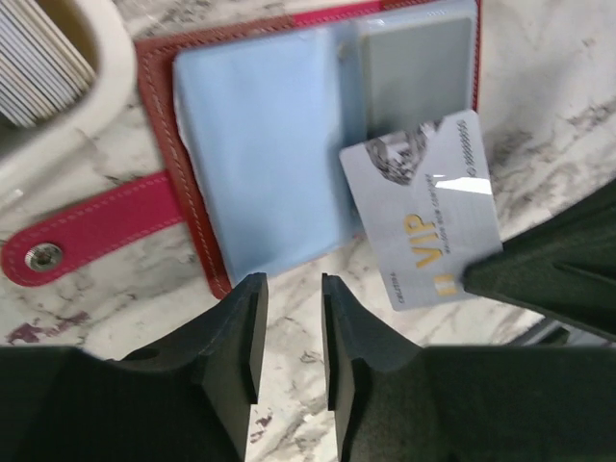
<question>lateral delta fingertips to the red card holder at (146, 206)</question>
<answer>Left 2.1 inches.</answer>
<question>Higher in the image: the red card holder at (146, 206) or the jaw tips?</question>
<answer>The red card holder at (146, 206).</answer>
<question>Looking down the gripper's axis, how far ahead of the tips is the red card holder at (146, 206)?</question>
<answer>~0.6 inches.</answer>
